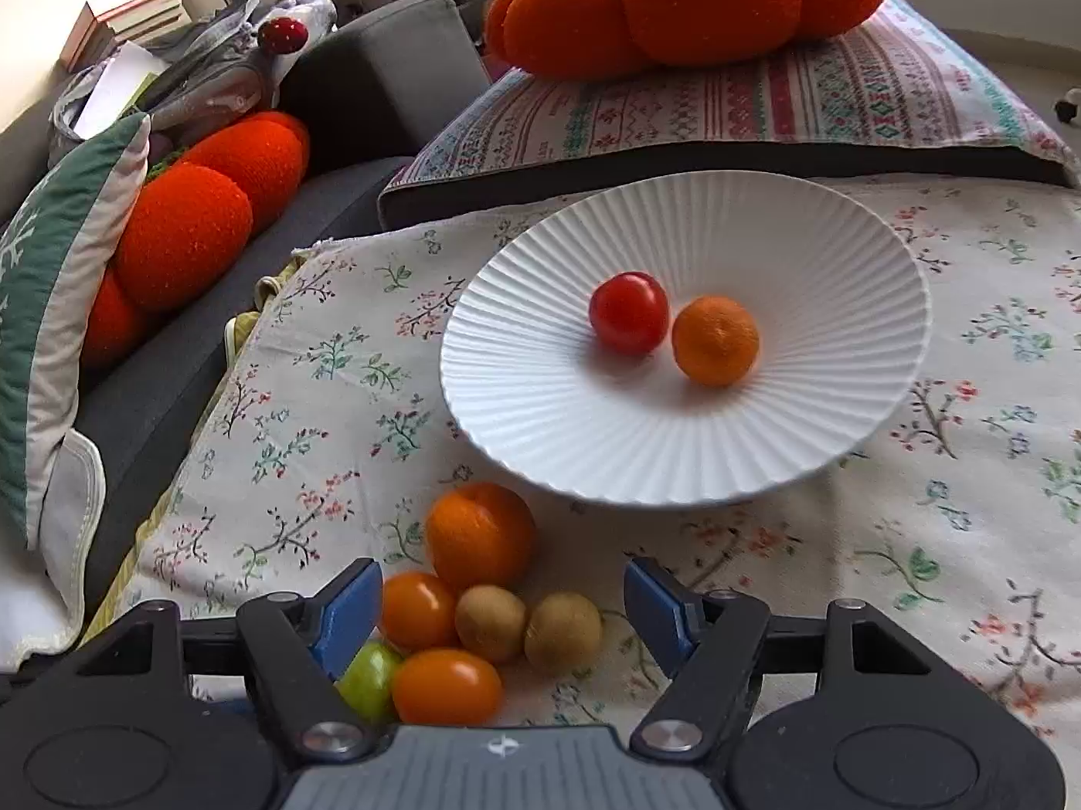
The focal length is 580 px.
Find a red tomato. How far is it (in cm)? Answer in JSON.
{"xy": [627, 313], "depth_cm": 24.6}
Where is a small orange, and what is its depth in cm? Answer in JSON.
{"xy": [713, 330], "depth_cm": 21.6}
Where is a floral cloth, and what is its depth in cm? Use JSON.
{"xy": [975, 518], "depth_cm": 15.2}
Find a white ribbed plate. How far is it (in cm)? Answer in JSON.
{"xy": [580, 421], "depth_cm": 22.7}
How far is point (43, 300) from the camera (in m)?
0.345
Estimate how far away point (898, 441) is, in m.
0.185
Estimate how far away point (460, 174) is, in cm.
42.1
